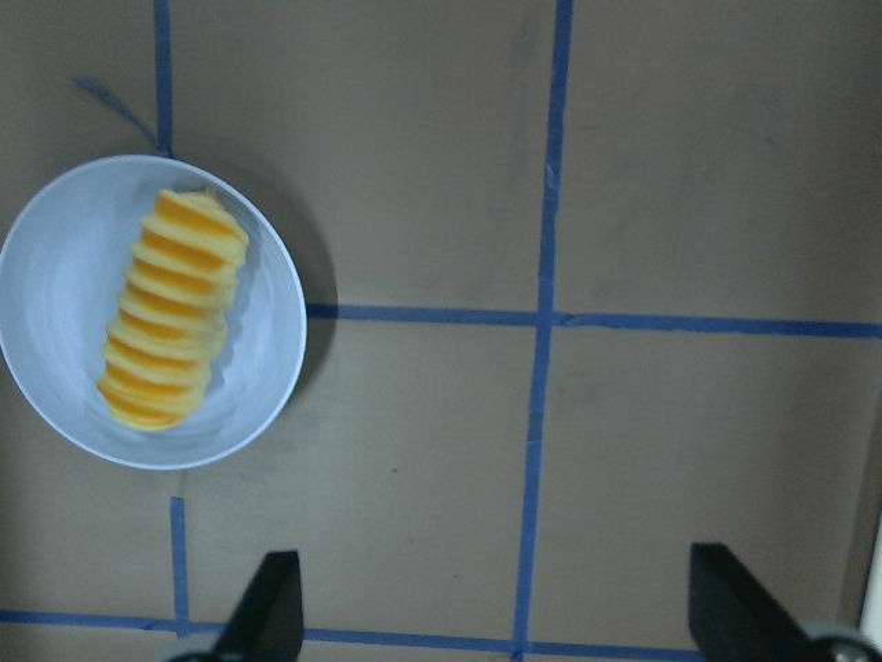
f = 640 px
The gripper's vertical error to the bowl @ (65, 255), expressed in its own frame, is 0.08 metres up.
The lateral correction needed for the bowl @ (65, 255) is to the left.
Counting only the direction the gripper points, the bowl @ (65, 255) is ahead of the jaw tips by 0.27 metres.
